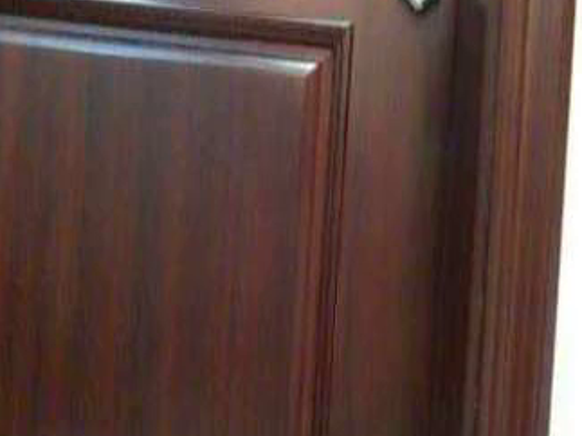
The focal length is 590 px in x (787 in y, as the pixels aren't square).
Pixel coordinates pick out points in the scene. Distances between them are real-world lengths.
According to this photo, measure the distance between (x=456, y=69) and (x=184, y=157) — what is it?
0.995 ft

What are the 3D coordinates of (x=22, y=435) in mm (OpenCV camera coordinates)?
(-295, 180, 634)

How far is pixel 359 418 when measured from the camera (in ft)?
2.104

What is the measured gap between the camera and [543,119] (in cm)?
53.8

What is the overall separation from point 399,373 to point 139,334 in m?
0.289

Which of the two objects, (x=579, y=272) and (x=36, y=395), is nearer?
(x=579, y=272)

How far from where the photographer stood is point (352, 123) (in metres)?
0.655

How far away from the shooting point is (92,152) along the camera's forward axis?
64.8 centimetres

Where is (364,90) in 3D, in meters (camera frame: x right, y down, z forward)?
(0.082, -0.104, 0.657)

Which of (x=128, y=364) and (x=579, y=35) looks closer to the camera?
(x=579, y=35)

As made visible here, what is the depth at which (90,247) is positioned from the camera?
0.644m

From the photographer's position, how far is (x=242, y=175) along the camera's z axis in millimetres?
652

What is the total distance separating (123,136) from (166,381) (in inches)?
8.15

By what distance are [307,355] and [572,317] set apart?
27.0cm

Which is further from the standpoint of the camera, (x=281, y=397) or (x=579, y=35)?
(x=281, y=397)

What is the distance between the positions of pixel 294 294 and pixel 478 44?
271 mm

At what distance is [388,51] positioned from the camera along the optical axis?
659 millimetres

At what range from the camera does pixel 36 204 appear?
644 mm

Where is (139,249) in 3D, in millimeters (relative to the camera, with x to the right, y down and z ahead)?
(-165, 27, 645)

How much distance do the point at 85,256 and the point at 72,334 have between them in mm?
65

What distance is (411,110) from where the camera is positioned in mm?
656
